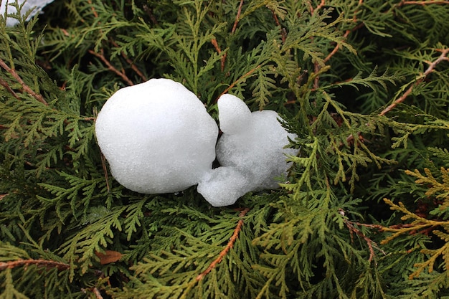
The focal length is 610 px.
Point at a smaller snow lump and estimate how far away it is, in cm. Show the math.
Pixel: (247, 152)
Endpoints: (227, 205), (264, 110)
Size in the image = sqrt((264 - 227)**2 + (205 - 110)**2) = 102 px
Real size ~ 6.3 cm
Distance = focal length * real size / size in the image = 610 * 6.3 / 102 = 37.7 cm
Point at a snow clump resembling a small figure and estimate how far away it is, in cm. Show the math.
Pixel: (187, 140)
Endpoints: (95, 126), (296, 153)
Size in the image = sqrt((296 - 95)**2 + (153 - 126)**2) = 203 px
Real size ~ 12.3 cm
Distance = focal length * real size / size in the image = 610 * 12.3 / 203 = 37.0 cm
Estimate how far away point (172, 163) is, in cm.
36.9
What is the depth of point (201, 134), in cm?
37.3
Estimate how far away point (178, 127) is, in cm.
36.3
